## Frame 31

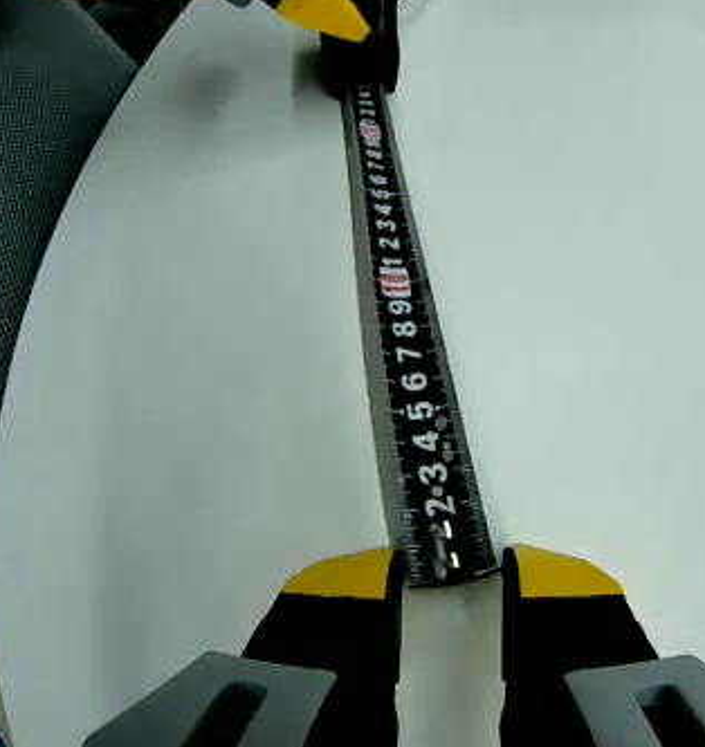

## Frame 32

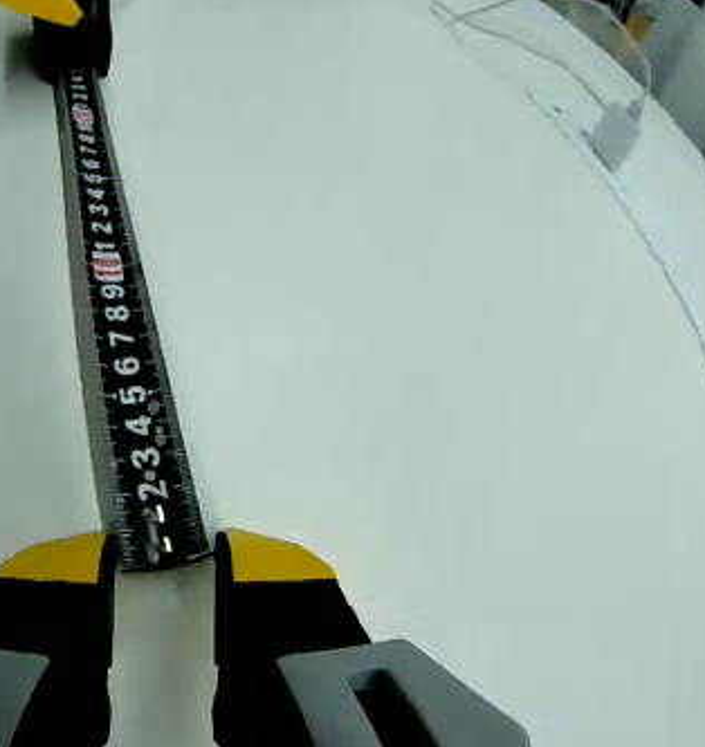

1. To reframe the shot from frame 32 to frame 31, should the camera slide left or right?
left
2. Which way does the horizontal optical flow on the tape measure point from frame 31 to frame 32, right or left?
left
